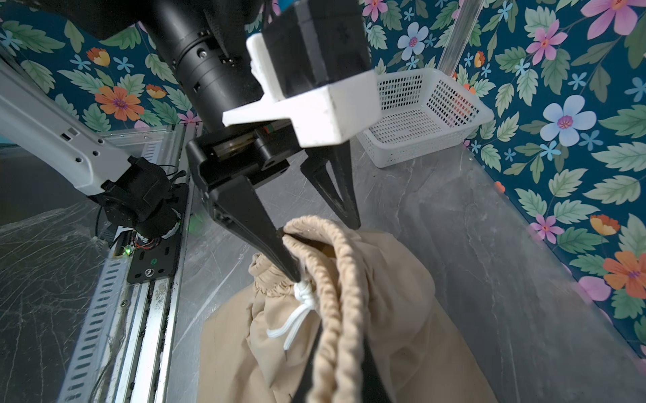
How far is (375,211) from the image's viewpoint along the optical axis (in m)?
0.506

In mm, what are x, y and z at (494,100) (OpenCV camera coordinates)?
(398, -226, 577)

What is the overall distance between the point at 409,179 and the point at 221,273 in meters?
0.452

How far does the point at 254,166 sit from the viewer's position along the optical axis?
14.9 cm

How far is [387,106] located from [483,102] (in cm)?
25.7

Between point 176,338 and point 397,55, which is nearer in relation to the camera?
point 176,338

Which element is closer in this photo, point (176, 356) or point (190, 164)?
point (190, 164)

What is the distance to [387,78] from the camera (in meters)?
0.654

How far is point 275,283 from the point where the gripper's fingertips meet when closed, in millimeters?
111

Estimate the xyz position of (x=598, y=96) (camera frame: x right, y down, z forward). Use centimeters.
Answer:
(45.3, -16.2, 39.2)

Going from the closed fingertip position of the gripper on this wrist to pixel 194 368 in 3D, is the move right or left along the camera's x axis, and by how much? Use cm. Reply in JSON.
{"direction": "left", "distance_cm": 20.6}

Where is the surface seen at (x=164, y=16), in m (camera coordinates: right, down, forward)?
(-0.109, -0.104, 0.141)

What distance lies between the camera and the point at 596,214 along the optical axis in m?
0.416

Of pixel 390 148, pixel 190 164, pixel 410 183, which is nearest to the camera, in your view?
pixel 190 164

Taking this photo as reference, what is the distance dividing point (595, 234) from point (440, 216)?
26.7cm

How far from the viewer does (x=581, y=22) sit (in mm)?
395

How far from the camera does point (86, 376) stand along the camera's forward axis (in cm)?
30.9

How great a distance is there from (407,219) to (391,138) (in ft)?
0.814

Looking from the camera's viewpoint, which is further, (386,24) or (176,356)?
(386,24)

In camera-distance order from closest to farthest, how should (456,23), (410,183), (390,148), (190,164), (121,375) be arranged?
1. (190,164)
2. (121,375)
3. (390,148)
4. (410,183)
5. (456,23)

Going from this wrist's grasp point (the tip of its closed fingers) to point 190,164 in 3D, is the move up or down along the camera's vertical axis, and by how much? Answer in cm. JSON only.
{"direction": "up", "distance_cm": 6.6}

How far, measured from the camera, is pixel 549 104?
1.516 ft

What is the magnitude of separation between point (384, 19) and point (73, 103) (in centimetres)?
77.2

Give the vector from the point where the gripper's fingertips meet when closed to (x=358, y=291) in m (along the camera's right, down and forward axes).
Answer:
(0.009, -0.016, -0.009)

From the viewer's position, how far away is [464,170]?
59.9cm

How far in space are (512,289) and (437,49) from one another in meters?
0.624

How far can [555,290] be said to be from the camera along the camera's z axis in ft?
1.397
